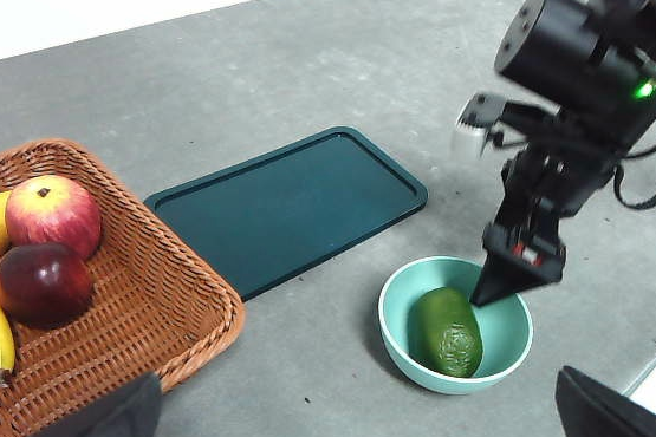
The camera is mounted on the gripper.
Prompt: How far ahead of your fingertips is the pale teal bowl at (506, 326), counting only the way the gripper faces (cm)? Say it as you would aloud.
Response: twenty-nine centimetres

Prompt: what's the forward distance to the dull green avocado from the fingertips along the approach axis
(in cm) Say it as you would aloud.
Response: twenty-seven centimetres

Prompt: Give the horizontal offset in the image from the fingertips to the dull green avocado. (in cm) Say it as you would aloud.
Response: right six centimetres

